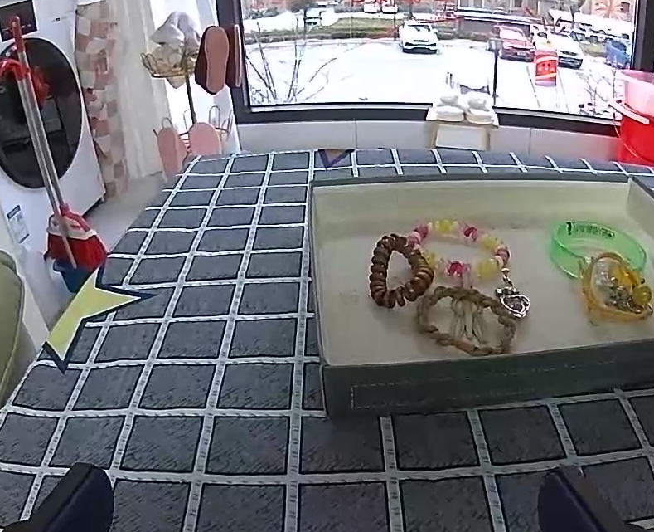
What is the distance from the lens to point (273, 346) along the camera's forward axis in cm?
28.7

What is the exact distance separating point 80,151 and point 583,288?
1.808 meters

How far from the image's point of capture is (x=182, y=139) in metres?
1.832

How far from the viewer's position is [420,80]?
2055mm

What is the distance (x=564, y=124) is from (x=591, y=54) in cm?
35.5

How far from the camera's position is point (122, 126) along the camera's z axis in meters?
1.867

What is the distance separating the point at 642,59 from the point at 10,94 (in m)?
2.380

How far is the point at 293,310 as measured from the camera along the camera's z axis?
31.5 centimetres

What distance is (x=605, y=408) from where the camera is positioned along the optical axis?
23.0 cm

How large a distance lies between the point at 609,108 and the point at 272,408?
228.4cm

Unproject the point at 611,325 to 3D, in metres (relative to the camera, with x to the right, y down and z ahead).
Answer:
(0.176, 0.033, 0.281)

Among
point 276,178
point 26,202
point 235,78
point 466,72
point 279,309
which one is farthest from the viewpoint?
point 466,72

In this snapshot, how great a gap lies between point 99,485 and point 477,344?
22.4 centimetres

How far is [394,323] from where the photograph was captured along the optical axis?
29.4cm

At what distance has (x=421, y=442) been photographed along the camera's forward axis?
0.734 feet

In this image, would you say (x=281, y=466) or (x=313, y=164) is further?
(x=313, y=164)

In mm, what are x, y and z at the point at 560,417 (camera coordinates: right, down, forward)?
(117, 73, 229)

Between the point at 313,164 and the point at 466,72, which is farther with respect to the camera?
the point at 466,72

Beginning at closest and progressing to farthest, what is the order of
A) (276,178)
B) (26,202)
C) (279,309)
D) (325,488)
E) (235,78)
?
(325,488), (279,309), (276,178), (26,202), (235,78)

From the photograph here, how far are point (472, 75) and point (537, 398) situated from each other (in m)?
2.040

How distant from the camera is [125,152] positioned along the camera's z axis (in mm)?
1925

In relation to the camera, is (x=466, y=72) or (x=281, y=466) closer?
(x=281, y=466)

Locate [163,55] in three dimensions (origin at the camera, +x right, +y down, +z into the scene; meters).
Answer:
(-0.593, -0.787, 1.710)
